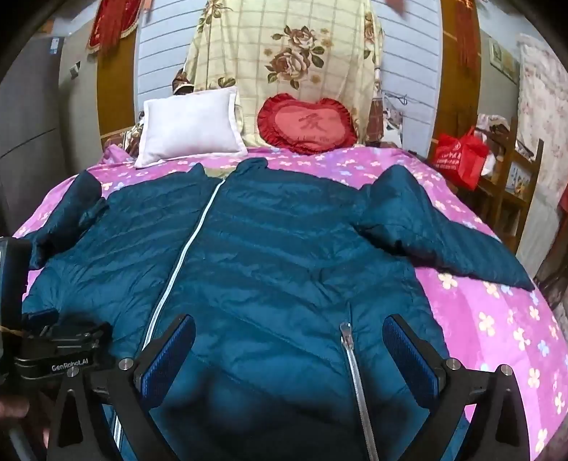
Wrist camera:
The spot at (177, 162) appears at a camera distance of sixty-eight centimetres.
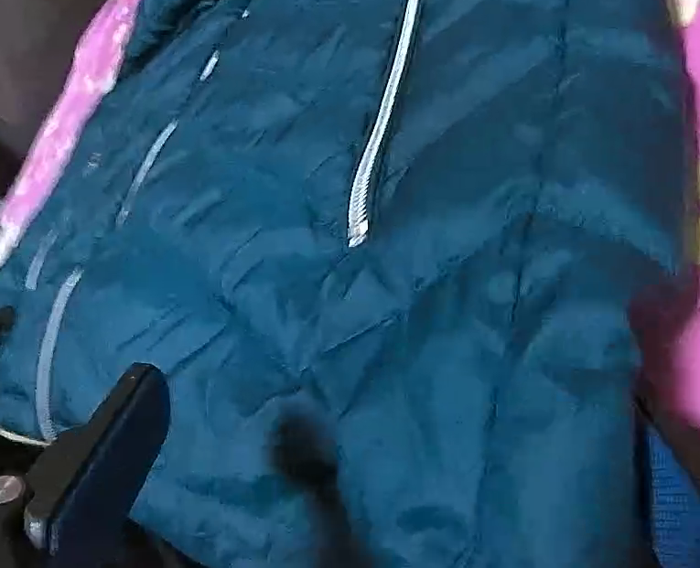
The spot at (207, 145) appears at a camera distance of twenty-six centimetres.
